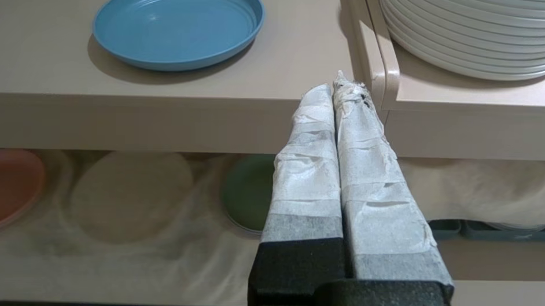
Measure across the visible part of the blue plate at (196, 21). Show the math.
True size ≈ 19.3 cm
Edge pixels: (96, 38), (263, 10)
Size in pixels = √((263 − 96)² + (38 − 10)²) = 169 px
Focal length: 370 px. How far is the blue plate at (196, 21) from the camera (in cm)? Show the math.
Distance = focal length × true size ÷ size in pixels = 370 × 19.3 ÷ 169 = 42.3 cm
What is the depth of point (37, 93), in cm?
36.6
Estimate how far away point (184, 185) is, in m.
0.795
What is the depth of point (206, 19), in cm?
47.4
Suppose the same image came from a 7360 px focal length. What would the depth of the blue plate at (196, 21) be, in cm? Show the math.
Distance = focal length × true size ÷ size in pixels = 7360 × 19.3 ÷ 169 = 840.5 cm
